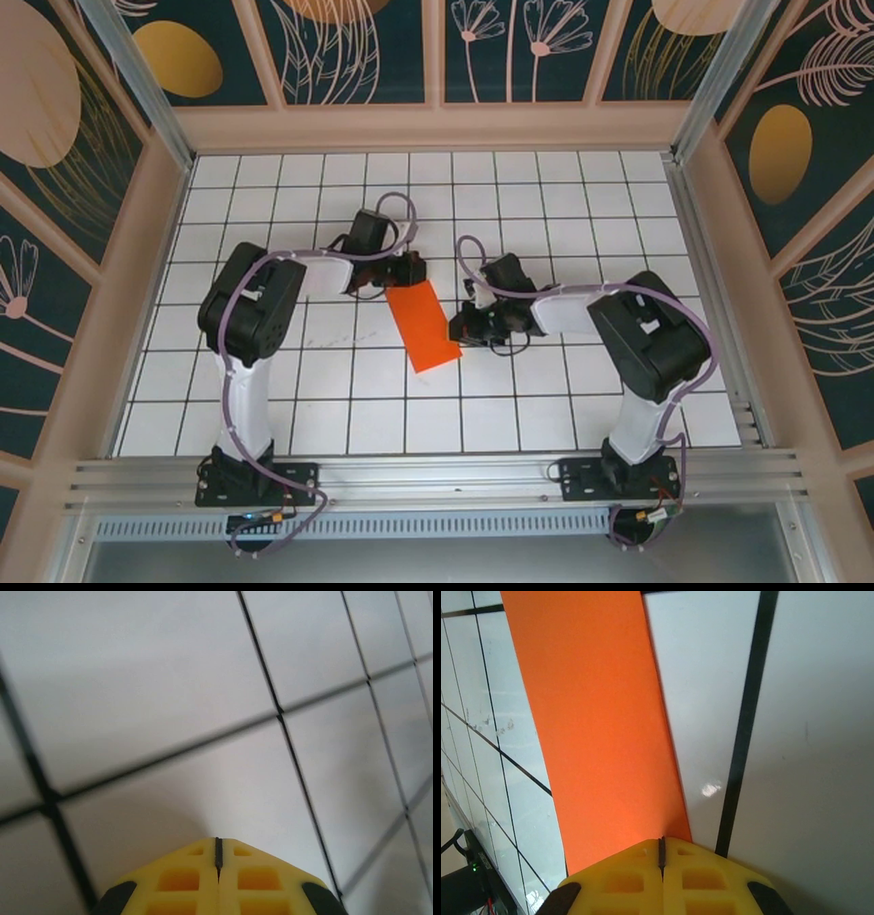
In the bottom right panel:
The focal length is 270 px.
Question: How much is the distance from the sheet at (596, 732) to point (570, 816)?
Answer: Roughly 62 mm.

Question: What distance separates the sheet at (596, 732) from the camera?
Answer: Roughly 110 mm.

Question: Measure point (793, 659) to point (485, 741), straight line.
Answer: Roughly 262 mm.

Question: From this vantage point, how far off is point (557, 700)?
Answer: Roughly 125 mm.

Question: Point (570, 816) or point (793, 659): which one is nearer the camera?
Answer: Point (793, 659).

Question: what depth is point (623, 804) at
Answer: Roughly 108 mm.

Question: Can you tell how far point (655, 883) is from the camera?
Answer: Roughly 64 mm.

